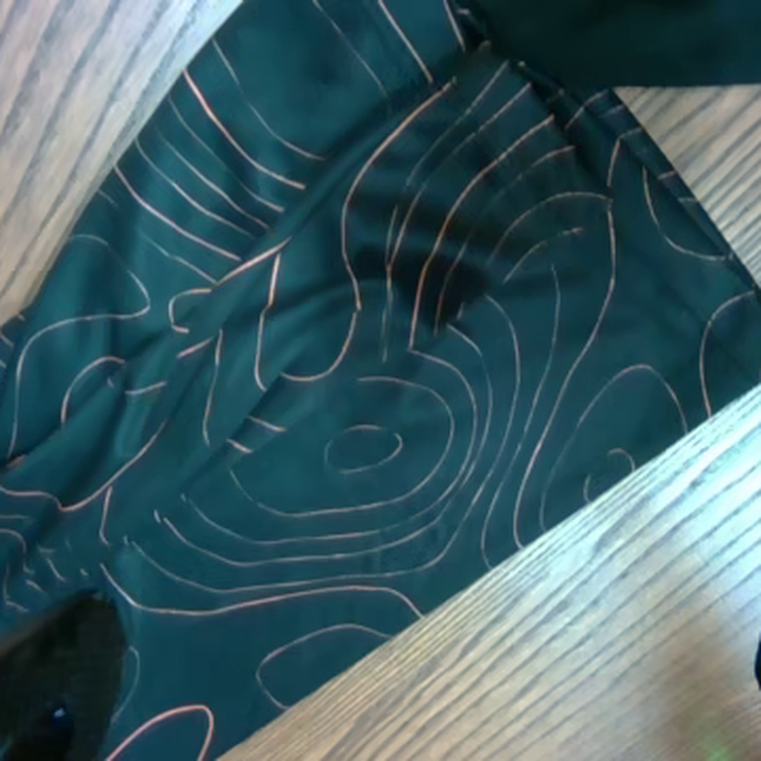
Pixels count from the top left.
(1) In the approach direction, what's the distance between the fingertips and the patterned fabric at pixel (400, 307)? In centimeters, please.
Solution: 14.4
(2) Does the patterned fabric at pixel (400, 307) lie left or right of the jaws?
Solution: left
